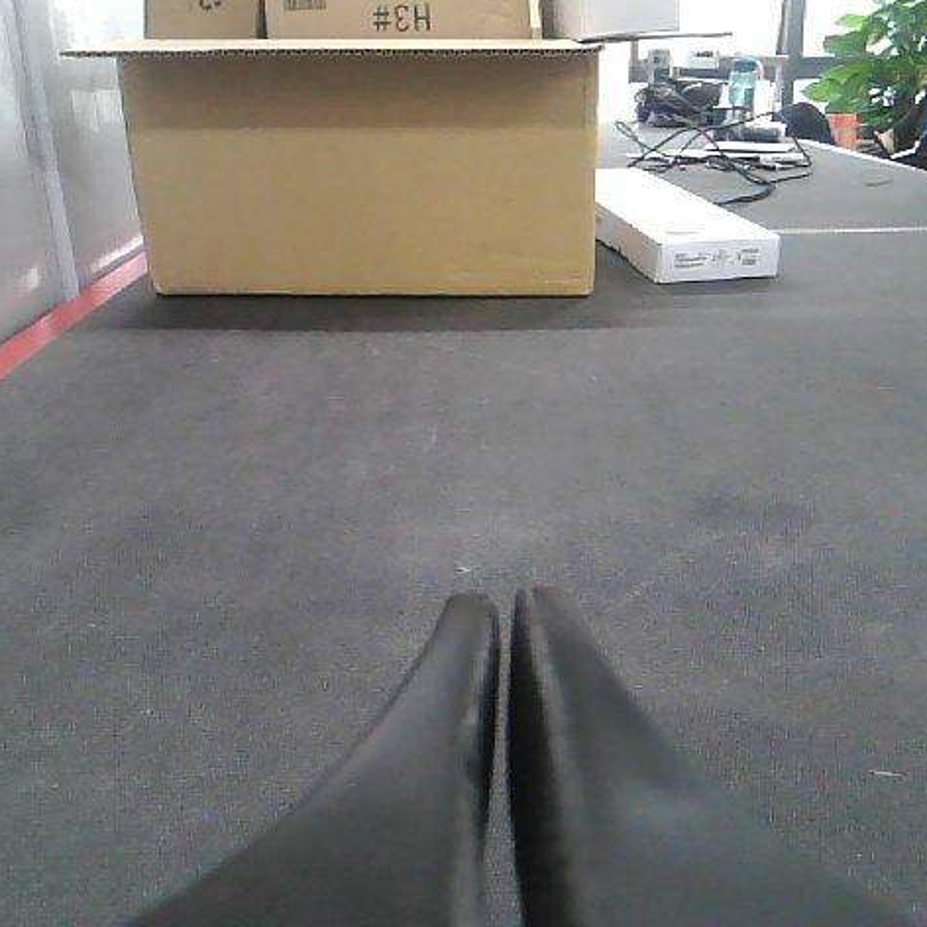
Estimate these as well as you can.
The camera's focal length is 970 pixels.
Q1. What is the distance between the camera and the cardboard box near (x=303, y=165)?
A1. 37.1 in.

